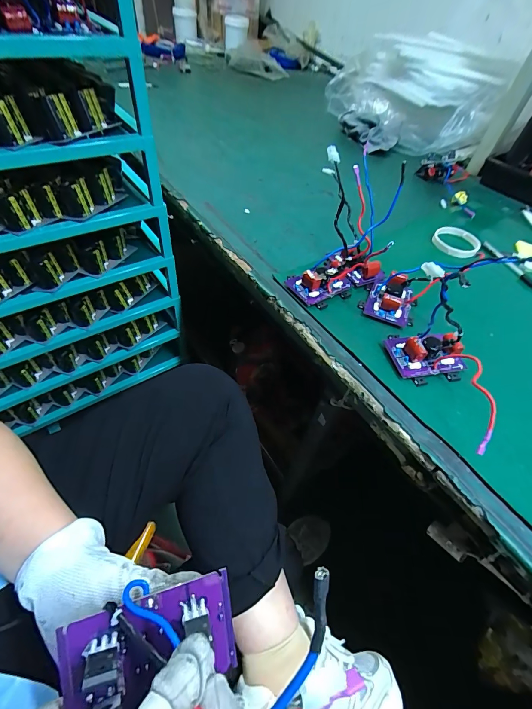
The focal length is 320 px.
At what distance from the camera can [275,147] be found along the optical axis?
0.966 m

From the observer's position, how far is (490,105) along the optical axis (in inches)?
33.53

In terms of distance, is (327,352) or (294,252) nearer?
(327,352)

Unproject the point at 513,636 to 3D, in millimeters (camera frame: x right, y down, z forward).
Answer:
(593, 677, 773)

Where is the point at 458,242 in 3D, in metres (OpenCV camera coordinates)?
(0.397, -0.231, 0.665)

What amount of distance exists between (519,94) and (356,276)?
0.766 meters

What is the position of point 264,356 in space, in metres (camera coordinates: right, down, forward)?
(-0.004, 0.004, 0.831)

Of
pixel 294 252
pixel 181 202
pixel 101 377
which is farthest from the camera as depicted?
pixel 101 377

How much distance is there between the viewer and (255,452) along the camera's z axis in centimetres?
41.6

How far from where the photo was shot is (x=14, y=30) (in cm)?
40.0

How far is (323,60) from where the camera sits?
1.551m

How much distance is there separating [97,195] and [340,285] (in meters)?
0.480

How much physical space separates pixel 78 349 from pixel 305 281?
2.176 feet

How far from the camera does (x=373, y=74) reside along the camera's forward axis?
119.9 centimetres

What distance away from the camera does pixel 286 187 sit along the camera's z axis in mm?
779

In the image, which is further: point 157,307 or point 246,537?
point 157,307

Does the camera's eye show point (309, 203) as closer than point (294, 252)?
No

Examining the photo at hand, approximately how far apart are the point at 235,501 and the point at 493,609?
899 millimetres

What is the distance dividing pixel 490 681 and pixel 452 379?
863 mm

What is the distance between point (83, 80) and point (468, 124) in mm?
943

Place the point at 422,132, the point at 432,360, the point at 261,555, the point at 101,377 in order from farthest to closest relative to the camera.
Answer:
the point at 422,132, the point at 101,377, the point at 432,360, the point at 261,555

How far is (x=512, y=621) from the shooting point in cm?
80.8

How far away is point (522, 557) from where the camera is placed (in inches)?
11.99
